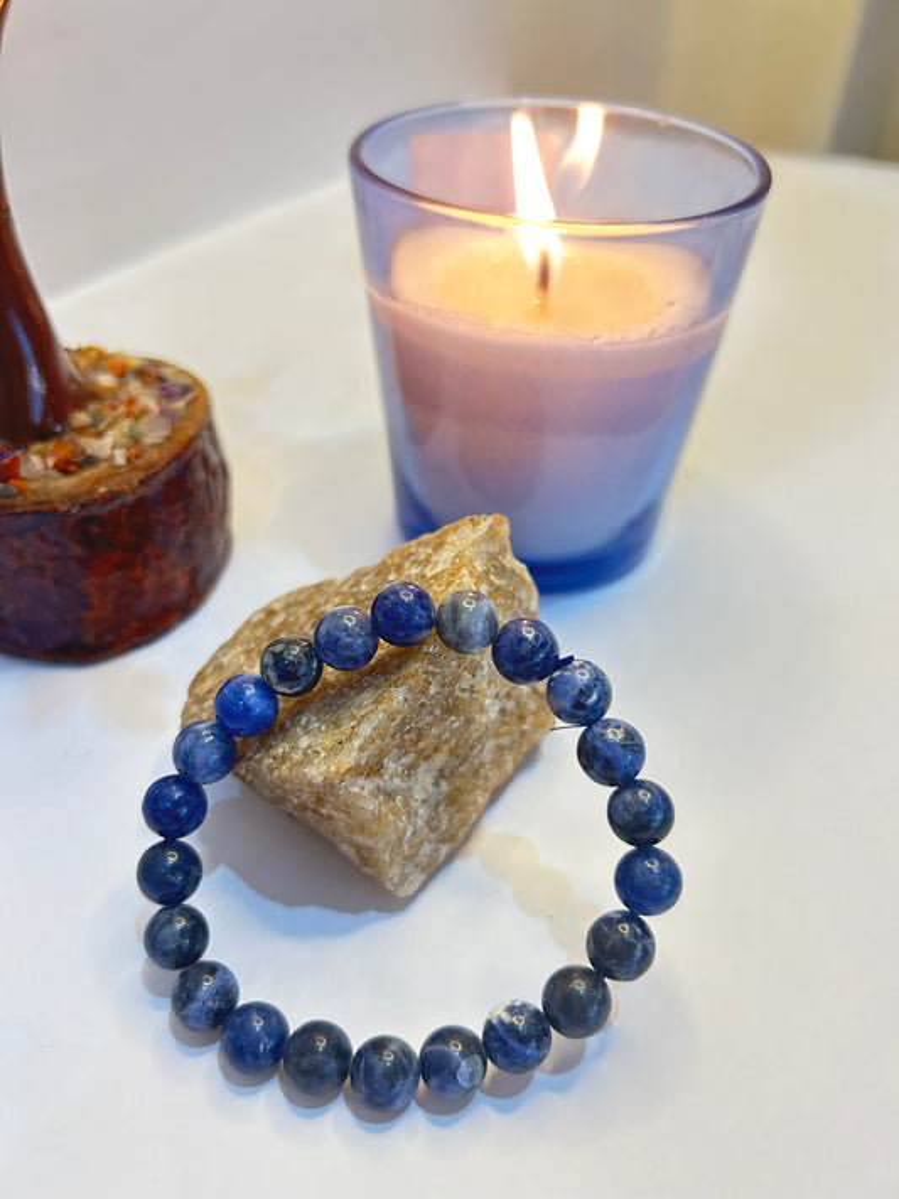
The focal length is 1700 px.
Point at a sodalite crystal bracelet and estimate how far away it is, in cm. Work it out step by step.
Location: (451, 1043)
Opposite edges: (177, 1017), (628, 724)
Size in pixels = sqrt((628 - 177)^2 + (1017 - 724)^2) = 538 px
Real size: about 7.3 cm
Depth = focal length * real size / size in pixels = 1700 * 7.3 / 538 = 23.1 cm
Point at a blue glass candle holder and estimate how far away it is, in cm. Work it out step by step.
Location: (547, 314)
Opposite edges: (537, 580), (560, 102)
Size in pixels = sqrt((560 - 537)^2 + (580 - 102)^2) = 479 px
Real size: about 7.9 cm
Depth = focal length * real size / size in pixels = 1700 * 7.9 / 479 = 28.0 cm
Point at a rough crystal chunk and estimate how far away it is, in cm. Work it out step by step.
Location: (392, 712)
Opposite edges: (331, 837), (493, 516)
Size in pixels = sqrt((493 - 331)^2 + (837 - 516)^2) = 360 px
Real size: about 5.2 cm
Depth = focal length * real size / size in pixels = 1700 * 5.2 / 360 = 24.6 cm
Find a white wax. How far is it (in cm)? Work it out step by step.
Location: (542, 378)
Opposite edges: (383, 354), (697, 395)
Size in pixels = sqrt((697 - 383)^2 + (395 - 354)^2) = 317 px
Real size: about 5.1 cm
Depth = focal length * real size / size in pixels = 1700 * 5.1 / 317 = 27.4 cm
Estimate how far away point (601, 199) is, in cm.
31.7
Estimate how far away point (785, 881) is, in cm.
24.5
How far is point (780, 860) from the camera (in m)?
0.248
